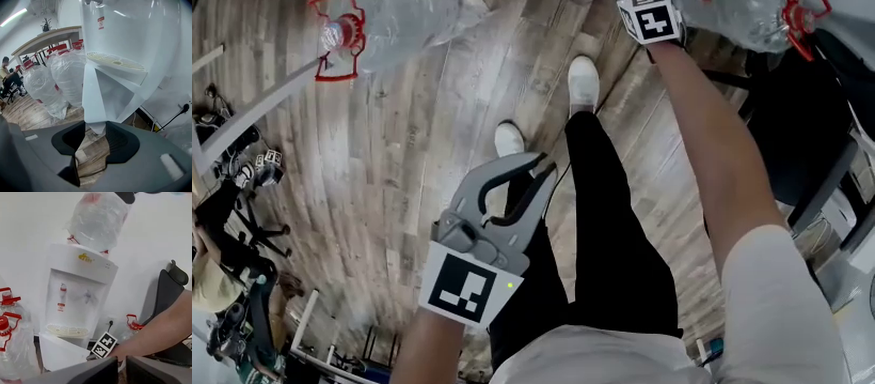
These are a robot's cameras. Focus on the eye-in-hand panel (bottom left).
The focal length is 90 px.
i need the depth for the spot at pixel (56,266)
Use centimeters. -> 38.0 centimeters.
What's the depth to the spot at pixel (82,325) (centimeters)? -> 50.5 centimeters.
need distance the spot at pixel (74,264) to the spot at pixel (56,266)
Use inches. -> 2.9 inches.
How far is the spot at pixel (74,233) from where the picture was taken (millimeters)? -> 438 millimeters.
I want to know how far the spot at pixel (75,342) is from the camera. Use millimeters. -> 507 millimeters.
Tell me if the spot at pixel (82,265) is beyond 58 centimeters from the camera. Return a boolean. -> False
